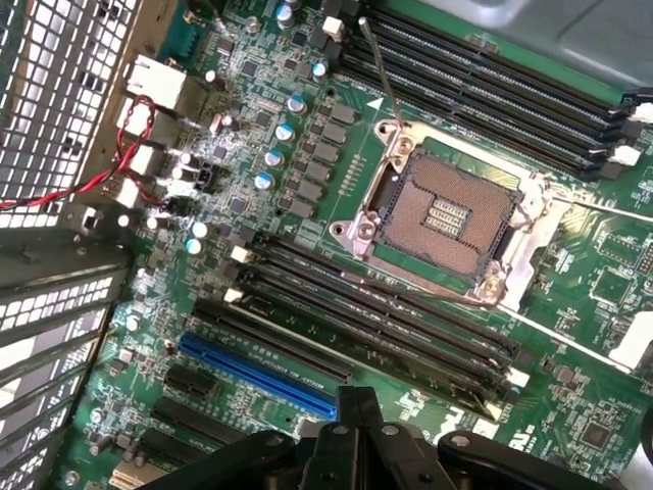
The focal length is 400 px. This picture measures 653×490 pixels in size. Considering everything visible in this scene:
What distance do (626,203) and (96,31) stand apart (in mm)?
252

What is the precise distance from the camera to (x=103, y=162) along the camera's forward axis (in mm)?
189

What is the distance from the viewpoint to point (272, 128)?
207 millimetres

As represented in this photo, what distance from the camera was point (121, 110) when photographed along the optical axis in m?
0.182

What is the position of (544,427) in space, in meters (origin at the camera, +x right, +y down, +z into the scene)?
(0.116, 0.094, 0.211)

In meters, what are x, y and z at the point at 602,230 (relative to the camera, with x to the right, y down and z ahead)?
(0.140, -0.010, 0.201)

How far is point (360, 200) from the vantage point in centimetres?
20.7

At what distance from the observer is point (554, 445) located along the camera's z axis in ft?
0.695

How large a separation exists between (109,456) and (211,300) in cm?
11.2

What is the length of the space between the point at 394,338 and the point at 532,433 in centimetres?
9.1

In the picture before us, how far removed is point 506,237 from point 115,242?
0.207 m

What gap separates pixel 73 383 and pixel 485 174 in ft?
0.801

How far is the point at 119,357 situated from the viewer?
222mm

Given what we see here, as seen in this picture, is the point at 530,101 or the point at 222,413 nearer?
the point at 530,101

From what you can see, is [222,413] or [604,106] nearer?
[604,106]

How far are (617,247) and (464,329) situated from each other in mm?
88

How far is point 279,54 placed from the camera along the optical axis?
0.668 ft

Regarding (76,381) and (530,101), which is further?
(76,381)

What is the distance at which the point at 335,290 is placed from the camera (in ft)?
0.683

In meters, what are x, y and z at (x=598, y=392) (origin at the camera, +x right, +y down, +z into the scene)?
(0.143, 0.075, 0.208)

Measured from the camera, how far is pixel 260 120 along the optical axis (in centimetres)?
20.7
